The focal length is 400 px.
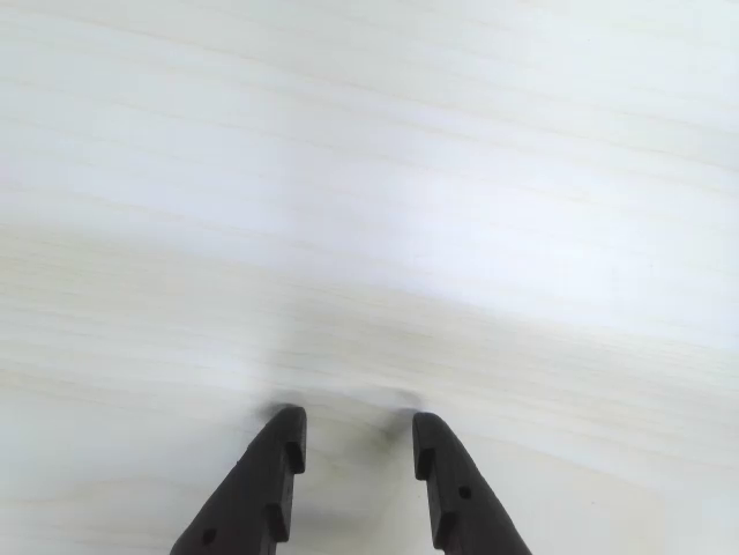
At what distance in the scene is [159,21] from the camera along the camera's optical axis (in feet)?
0.396

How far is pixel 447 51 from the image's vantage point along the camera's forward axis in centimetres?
12.4

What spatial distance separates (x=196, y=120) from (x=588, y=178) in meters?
0.122

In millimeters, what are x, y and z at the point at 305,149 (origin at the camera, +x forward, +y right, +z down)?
(123, -10, -47)

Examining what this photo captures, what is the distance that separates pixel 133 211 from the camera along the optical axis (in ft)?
0.399

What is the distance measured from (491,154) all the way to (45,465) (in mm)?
167

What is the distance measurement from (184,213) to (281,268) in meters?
0.034

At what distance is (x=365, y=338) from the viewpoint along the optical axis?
124 millimetres

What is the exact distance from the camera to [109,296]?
122 mm

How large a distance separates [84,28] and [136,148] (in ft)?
0.133

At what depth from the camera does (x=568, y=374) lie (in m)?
0.127

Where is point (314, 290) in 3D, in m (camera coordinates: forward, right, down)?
(0.124, -0.007, -0.004)

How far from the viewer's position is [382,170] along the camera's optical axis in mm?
123

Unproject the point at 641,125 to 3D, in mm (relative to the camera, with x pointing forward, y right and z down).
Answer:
(126, 96, -56)

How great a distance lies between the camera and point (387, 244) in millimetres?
124

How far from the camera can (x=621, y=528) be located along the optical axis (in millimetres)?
129

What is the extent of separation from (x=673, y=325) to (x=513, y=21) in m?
0.108
